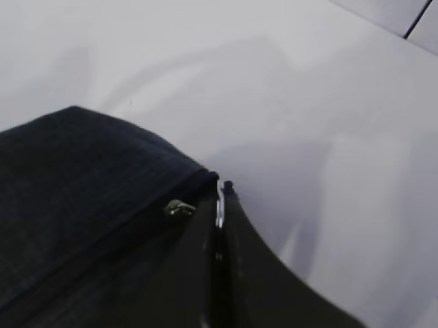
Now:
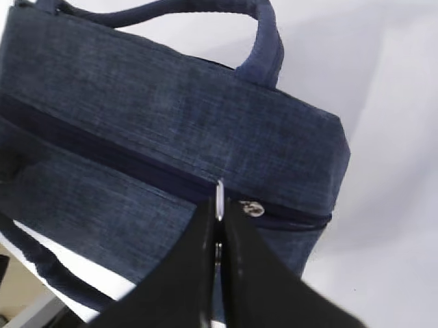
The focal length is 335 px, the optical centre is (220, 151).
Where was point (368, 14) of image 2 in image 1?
[284, 144]
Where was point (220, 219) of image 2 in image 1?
on the gripper
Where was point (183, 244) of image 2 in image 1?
on the gripper
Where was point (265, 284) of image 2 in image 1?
on the gripper
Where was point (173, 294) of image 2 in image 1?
on the gripper
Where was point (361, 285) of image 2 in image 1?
out of view
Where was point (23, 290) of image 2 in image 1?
out of view
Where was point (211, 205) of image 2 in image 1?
on the gripper
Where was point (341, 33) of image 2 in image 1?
[253, 164]
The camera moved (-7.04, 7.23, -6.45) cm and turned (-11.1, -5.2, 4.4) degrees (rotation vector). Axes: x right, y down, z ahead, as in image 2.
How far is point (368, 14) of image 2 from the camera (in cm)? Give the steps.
In image 1: (284, 144)
Lens distortion: small
Without the rotation = (284, 144) rotated by (11.1, 5.2, -4.4) degrees = (315, 71)
Disparity in y = 71 − 14 = 57 px
Pixels from centre = 71 − 151 = -80 px
Depth = (focal length × move down − pixels from centre × move ahead) ÷ disparity = (335 × 7.23 − (-80) × (-6.45)) ÷ 57 = (2422.05 − 516) ÷ 57 = 1906.05 ÷ 57 = 33.4 cm
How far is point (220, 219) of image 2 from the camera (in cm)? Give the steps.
In image 1: it moves with the camera, so can't triangulate
Depth by eye ≈ 10.3 cm
